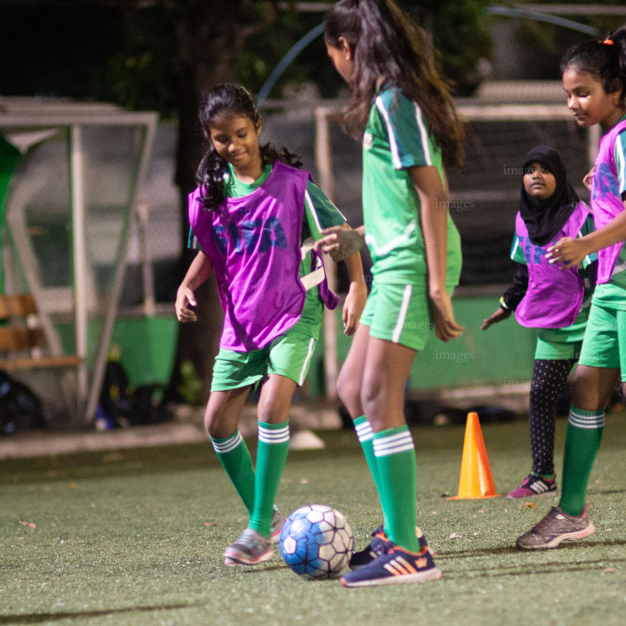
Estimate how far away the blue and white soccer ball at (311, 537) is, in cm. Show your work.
Edges: (278, 542), (354, 541)
Actual size ≈ 25.6 cm
Size in pixels = √((354 - 278)² + (542 - 541)²) = 76 px
Focal length ≈ 2380 px
Distance from the camera = focal length × actual size / size in pixels = 2380 × 25.6 / 76 = 801.7 cm
